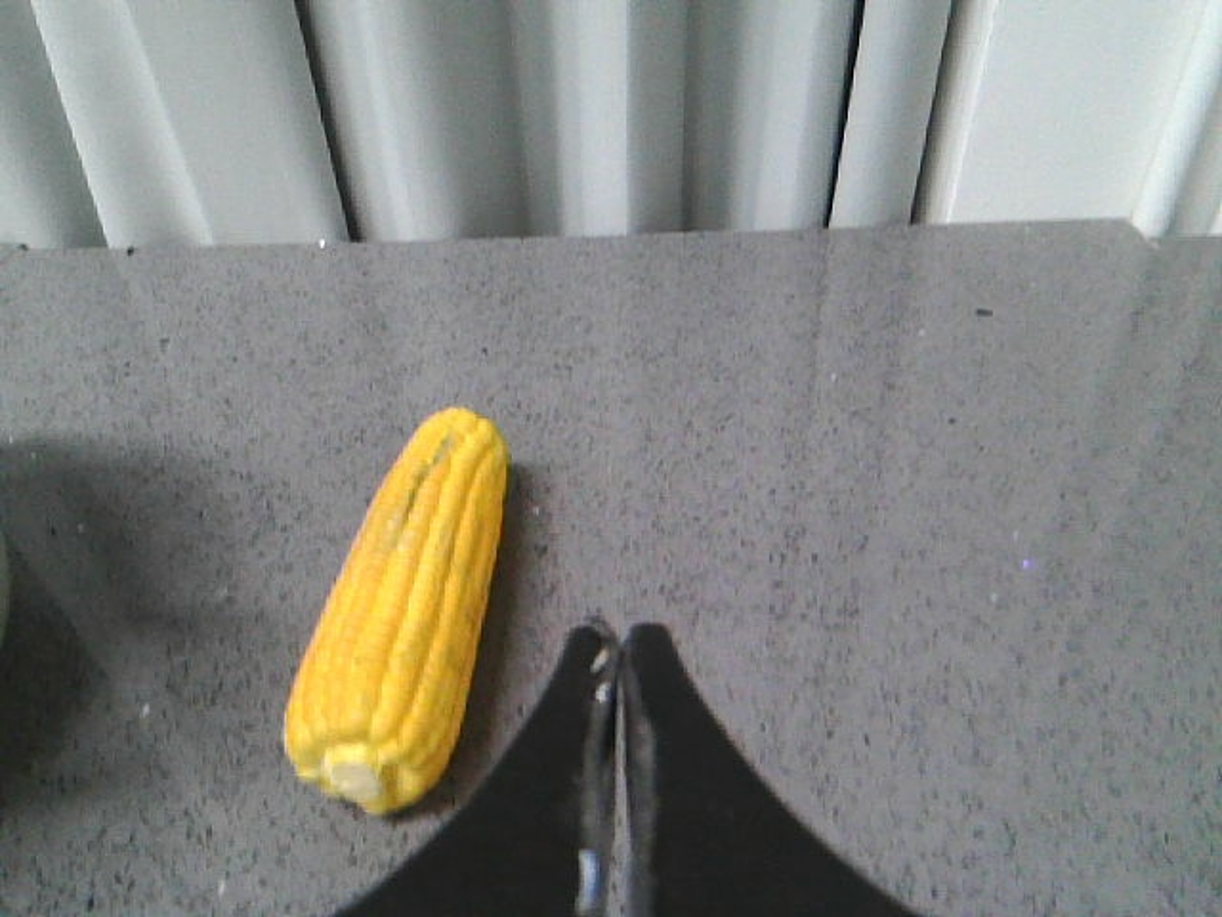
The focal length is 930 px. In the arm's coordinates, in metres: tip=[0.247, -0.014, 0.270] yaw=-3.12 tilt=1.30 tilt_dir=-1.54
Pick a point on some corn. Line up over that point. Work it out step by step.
Corn: at (405, 602)
Going straight down, the gripper lands: below the picture
Error right in the picture ~ -0.067 m
Error up in the picture ~ 0.124 m
Picture right, in the arm's axes = (cos(yaw), sin(yaw)) = (cos(-3.12), sin(-3.12)) = (-1.000, -0.022)
Picture up, in the arm's axes = (-sin(yaw), cos(yaw)) = (0.022, -1.000)
Move = error right * picture right + error up * picture up = -0.067 * (-1.000, -0.022) + 0.124 * (0.022, -1.000) = (0.070, -0.123) m
Goal = tip + move = (0.247, -0.014) + (0.070, -0.123) = (0.317, -0.137) m
Distance to move = sqrt(0.070**2 + (-0.123)**2) = 0.142 m
Lined up to begin with (within 0.02 m)? 0.142 >= 0.02, so no
